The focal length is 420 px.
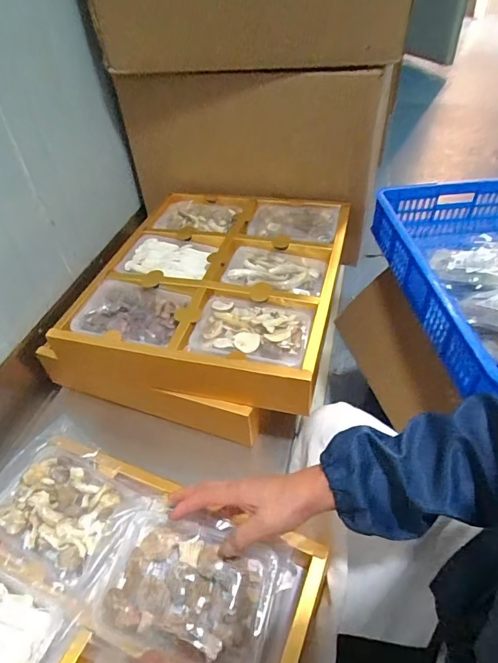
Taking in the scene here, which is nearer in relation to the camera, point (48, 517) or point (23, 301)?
point (48, 517)

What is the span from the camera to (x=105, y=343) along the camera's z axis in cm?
58.9

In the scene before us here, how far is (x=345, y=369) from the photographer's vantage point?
1.171 metres

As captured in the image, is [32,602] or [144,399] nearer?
[32,602]

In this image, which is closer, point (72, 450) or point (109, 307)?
point (72, 450)

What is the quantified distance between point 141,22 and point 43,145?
0.329m

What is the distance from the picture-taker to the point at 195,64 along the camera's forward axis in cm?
92.7

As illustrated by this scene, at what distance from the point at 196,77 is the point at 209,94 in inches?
1.95

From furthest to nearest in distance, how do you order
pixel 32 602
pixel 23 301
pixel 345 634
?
pixel 23 301 > pixel 345 634 > pixel 32 602

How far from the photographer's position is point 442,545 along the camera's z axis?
47.7cm

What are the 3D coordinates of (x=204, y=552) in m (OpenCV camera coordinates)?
(-0.044, 0.221, 0.424)

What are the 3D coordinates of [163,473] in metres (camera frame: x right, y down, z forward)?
(-0.164, 0.275, 0.818)

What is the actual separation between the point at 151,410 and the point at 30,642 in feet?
1.071

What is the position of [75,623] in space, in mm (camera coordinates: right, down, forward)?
(-167, 282, 409)

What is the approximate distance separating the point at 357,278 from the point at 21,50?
1065mm

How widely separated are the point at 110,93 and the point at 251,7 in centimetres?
31.4

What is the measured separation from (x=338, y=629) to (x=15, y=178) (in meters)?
0.759

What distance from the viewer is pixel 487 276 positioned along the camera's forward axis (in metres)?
0.757

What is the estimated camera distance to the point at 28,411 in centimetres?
75.4

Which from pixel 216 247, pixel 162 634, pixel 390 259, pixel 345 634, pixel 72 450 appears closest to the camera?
pixel 162 634

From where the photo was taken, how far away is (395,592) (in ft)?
1.576

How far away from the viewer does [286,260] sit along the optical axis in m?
0.710

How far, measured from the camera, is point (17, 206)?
2.181ft
